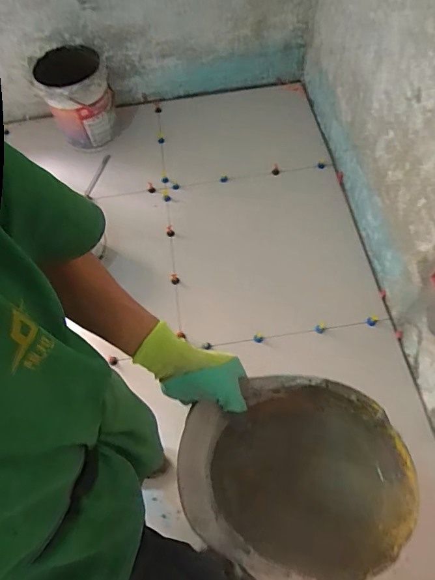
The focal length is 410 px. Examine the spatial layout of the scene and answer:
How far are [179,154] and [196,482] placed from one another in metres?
1.517

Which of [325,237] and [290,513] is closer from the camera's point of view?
[290,513]

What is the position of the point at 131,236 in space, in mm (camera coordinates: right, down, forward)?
(-338, -210, 1606)

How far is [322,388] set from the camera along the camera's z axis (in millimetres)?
507

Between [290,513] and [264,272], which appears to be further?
[264,272]

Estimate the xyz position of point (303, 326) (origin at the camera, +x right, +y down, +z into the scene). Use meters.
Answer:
(0.299, 0.129, 1.434)

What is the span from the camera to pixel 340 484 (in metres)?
0.527

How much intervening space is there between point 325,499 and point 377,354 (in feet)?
3.110

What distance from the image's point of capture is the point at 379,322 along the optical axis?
1.439 m

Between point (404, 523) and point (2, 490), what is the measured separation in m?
0.393

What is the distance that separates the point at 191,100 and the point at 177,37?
26.3cm

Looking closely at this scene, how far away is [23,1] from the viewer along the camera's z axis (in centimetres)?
140.9

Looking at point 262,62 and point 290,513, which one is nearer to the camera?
point 290,513

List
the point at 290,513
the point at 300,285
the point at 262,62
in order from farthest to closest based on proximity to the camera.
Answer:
the point at 262,62
the point at 300,285
the point at 290,513

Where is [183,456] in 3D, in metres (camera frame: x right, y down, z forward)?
(-0.038, 0.185, 0.457)

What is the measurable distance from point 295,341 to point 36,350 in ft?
3.965

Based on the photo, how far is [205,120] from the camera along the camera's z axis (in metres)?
1.747

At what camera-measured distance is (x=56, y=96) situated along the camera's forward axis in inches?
61.00

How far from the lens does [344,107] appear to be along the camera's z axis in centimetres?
155.9

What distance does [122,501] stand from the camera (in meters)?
0.526

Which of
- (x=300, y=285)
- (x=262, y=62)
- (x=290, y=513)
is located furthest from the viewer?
(x=262, y=62)

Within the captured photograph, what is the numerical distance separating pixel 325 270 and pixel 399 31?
77.9cm

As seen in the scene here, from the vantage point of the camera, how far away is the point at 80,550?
47.3 centimetres
